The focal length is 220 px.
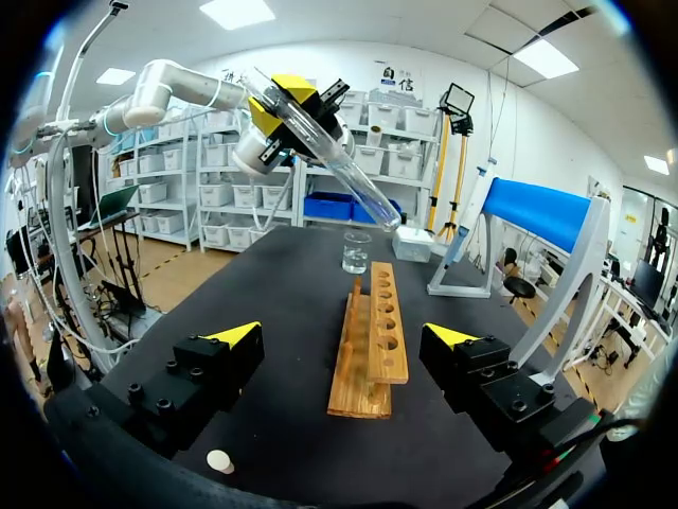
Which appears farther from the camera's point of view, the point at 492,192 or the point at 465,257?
the point at 465,257

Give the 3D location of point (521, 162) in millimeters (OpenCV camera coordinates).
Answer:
(2288, -1101, 2031)

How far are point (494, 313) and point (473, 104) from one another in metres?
2.633

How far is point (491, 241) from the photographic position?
404 mm

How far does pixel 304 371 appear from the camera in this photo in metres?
0.249

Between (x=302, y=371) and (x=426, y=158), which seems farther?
(x=426, y=158)

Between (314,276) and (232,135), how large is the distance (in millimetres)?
2548

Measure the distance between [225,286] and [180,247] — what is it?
260.2cm

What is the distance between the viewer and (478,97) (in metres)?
1.826

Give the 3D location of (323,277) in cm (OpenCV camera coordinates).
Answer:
(-4.4, 6.3, 49.2)

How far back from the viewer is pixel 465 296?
0.448m

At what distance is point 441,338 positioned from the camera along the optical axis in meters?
0.082

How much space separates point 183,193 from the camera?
1978 millimetres

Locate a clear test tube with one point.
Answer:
(344, 159)

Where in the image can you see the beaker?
(355, 251)

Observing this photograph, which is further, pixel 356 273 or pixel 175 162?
pixel 175 162

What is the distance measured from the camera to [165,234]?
88.33 inches

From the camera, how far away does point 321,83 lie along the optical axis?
1.983 metres

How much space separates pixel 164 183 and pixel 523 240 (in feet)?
16.000
